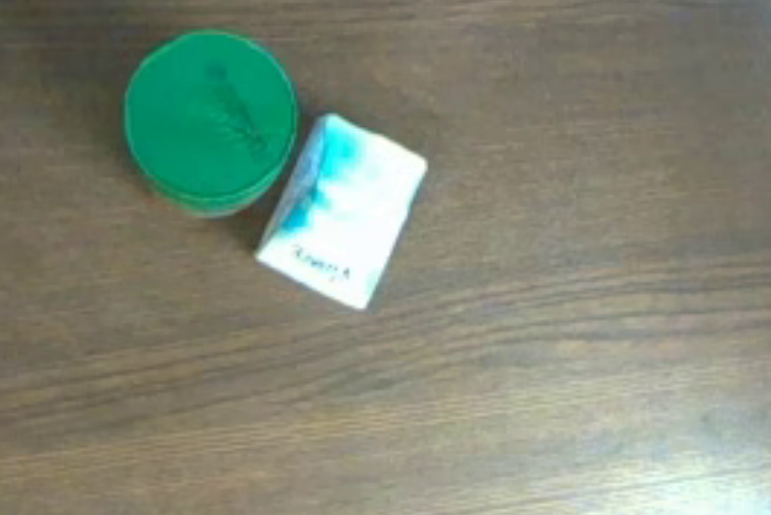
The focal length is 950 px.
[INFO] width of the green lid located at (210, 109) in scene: 6.4 cm.
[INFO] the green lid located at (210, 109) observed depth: 36.3 cm.
